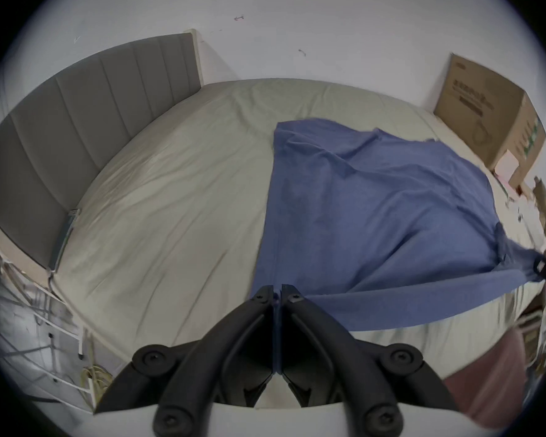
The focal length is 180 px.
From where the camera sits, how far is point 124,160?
34.5cm

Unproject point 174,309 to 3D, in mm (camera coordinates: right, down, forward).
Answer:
(-107, 99, 156)

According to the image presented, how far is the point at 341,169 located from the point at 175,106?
28.52 inches

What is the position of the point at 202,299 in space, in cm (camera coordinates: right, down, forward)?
(-7.5, 8.6, 16.5)

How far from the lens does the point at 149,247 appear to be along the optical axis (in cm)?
20.1

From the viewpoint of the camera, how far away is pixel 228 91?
616mm

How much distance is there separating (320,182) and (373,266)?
0.138 meters

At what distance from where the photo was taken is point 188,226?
8.71 inches

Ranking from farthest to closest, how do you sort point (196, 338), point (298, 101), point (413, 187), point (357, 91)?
point (357, 91), point (298, 101), point (413, 187), point (196, 338)

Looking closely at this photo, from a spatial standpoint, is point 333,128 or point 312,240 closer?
point 312,240

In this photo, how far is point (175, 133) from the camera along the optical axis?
397 mm

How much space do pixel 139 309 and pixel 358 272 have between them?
0.852 ft

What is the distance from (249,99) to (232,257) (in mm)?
564

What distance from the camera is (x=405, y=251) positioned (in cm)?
17.2

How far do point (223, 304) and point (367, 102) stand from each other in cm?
81.5

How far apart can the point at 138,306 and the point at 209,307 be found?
0.096 metres

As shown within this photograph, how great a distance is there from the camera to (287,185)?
25.6 centimetres

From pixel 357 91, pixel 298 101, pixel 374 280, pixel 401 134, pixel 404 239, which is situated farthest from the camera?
pixel 357 91

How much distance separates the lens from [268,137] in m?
0.346

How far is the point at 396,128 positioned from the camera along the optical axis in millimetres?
411

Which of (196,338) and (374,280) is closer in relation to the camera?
(196,338)

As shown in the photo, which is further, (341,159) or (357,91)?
(357,91)

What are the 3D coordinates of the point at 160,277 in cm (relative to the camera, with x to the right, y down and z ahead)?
(-13.5, 7.1, 17.7)
